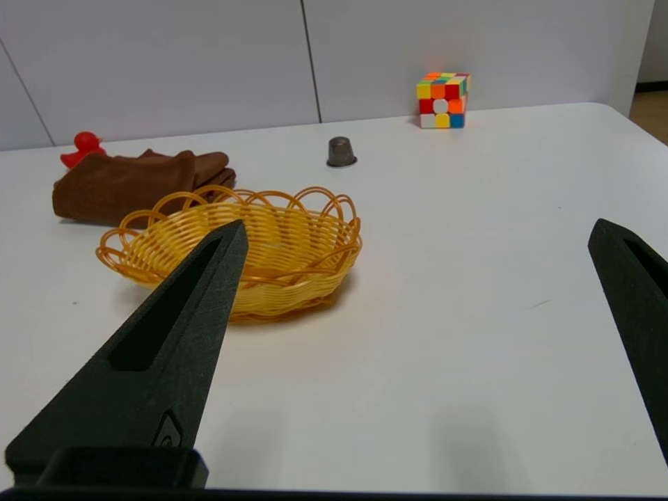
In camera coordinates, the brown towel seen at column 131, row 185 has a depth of 45.4 cm.
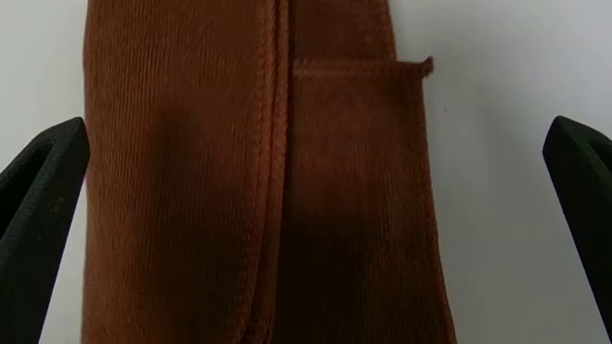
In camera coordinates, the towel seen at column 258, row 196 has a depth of 16.3 cm.
